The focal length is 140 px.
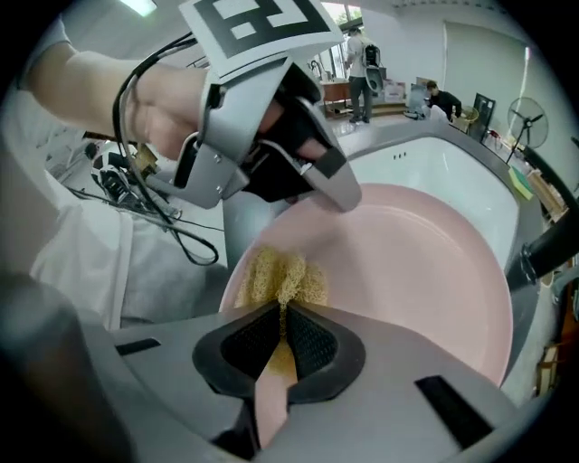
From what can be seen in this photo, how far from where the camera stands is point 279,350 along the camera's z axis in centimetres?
9.6

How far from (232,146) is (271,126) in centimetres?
2.8

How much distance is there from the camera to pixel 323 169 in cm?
8.6

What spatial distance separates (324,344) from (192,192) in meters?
0.121

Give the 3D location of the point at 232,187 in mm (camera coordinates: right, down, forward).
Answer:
(-41, -33, 93)

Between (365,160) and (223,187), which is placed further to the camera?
(365,160)

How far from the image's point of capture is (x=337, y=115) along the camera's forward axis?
222.9 centimetres

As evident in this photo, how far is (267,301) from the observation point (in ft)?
0.350

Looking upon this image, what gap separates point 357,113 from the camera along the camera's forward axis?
6.361 ft

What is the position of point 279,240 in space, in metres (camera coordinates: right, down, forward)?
(-0.010, 0.007, 0.130)

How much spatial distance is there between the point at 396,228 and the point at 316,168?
10.4cm

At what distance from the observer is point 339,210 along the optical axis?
12.9 cm

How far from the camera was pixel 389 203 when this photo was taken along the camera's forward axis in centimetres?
12.1

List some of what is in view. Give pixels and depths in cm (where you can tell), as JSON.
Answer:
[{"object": "plate", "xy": [415, 270]}, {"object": "yellow sponge", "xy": [280, 277], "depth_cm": 12.0}]

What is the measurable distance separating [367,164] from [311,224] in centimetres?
21.1

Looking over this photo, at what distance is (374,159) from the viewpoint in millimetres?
233

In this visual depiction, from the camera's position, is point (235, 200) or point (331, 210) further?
point (235, 200)

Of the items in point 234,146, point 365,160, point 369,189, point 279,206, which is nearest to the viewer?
point 234,146
